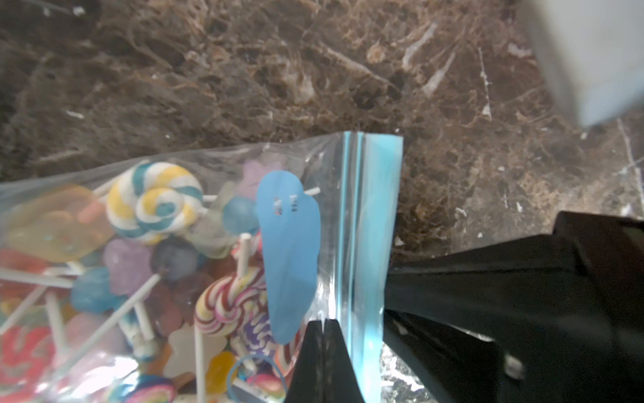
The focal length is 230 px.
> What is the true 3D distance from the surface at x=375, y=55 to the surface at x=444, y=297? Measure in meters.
0.096
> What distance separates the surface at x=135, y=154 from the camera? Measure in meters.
0.089
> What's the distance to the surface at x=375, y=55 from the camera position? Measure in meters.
0.104
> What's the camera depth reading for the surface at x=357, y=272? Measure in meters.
0.098
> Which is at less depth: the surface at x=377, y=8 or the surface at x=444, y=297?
surface at x=444, y=297
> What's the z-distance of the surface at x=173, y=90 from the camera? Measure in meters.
0.089
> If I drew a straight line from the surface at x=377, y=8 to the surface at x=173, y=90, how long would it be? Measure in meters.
0.090
